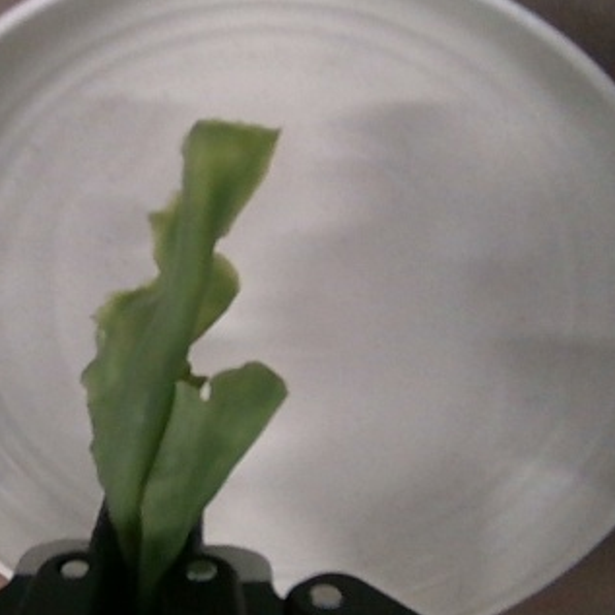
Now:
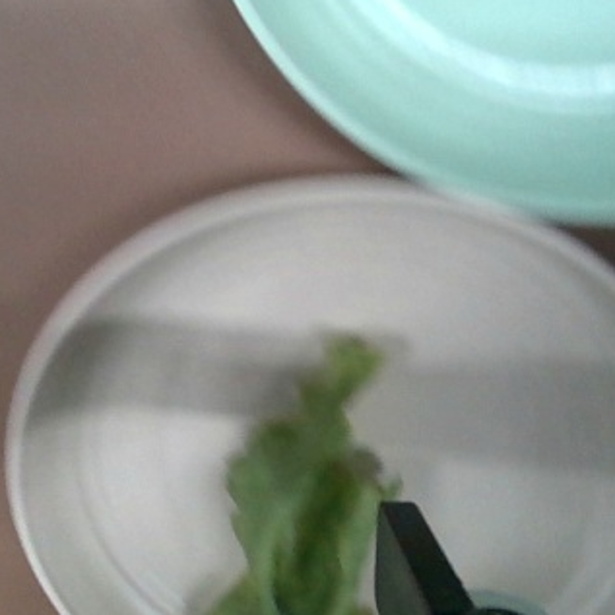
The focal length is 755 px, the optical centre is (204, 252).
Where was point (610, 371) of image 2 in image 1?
[564, 184]
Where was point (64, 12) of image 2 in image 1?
out of view
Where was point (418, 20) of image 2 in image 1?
out of view
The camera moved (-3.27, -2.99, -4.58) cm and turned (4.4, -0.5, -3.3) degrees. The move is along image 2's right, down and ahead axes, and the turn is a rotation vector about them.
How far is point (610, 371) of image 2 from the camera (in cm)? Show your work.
In image 1: (564, 184)
Lens distortion: small
Without the rotation = (564, 184) rotated by (-4.4, 0.5, 3.3) degrees = (573, 263)
Shift in y = 263 - 371 = -108 px
Pixels from centre = 263 - 252 = 11 px
Depth = (focal length * move down - pixels from centre * move ahead) / shift = (755 * (-2.99) - 11 * (-4.58)) / (-108) = (-2257.45 - (-50.38)) / (-108) = -2207.07 / (-108) = 20.4 cm
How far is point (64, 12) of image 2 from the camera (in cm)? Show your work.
In image 1: out of view, so can't triangulate
Estimated depth ≈ 20.2 cm
